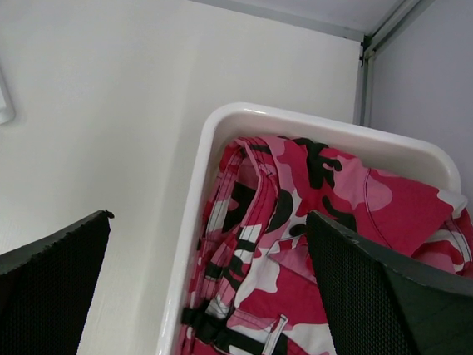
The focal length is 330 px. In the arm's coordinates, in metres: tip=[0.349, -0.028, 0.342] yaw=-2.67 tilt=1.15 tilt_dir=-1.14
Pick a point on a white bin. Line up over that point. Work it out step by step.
White bin: pixel (416, 160)
Going straight down, the gripper lands at: (190, 239)
Error right in the picture ≈ 0.247 m
Error up in the picture ≈ 0.090 m
Picture right, in the arm's axes = (cos(yaw), sin(yaw)) = (cos(-2.67), sin(-2.67)) = (-0.891, -0.454)
Picture up, in the arm's axes = (-sin(yaw), cos(yaw)) = (0.454, -0.891)
Move = error right * picture right + error up * picture up = 0.247 * (-0.891, -0.454) + 0.090 * (0.454, -0.891) = (-0.179, -0.192) m
New position = tip + move = (0.349, -0.028) + (-0.179, -0.192) = (0.170, -0.220) m
Length of the move = sqrt((-0.179)^2 + (-0.192)^2) = 0.262 m
Already lined up (within 0.02 m)? 0.262 >= 0.02, so no
